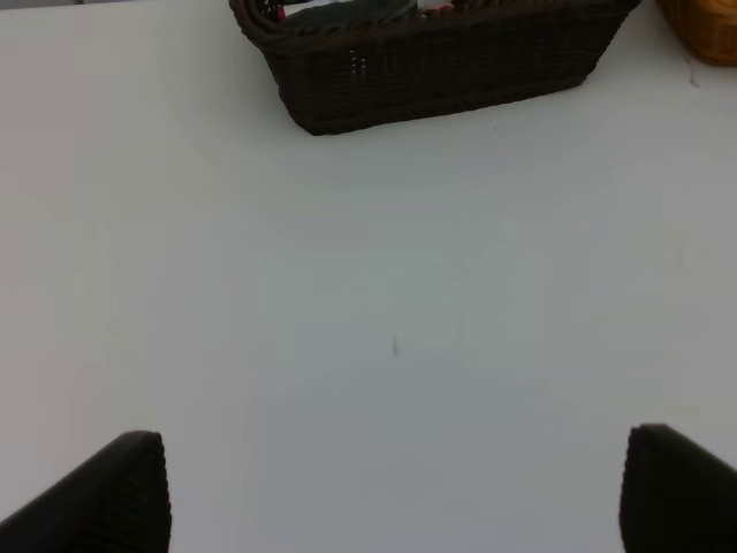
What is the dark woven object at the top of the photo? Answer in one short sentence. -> It is a dark brown wicker basket.
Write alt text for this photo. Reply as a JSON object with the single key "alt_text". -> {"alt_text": "A mostly bare white surface seen from above, with a dark woven container at the top, part of an orange-brown object in the top right corner, and black gripper fingers in the bottom corners."}
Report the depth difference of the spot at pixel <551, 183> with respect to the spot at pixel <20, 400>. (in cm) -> 10.6
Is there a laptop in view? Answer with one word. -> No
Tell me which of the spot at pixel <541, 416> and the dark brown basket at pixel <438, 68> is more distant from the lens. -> dark brown basket at pixel <438, 68>
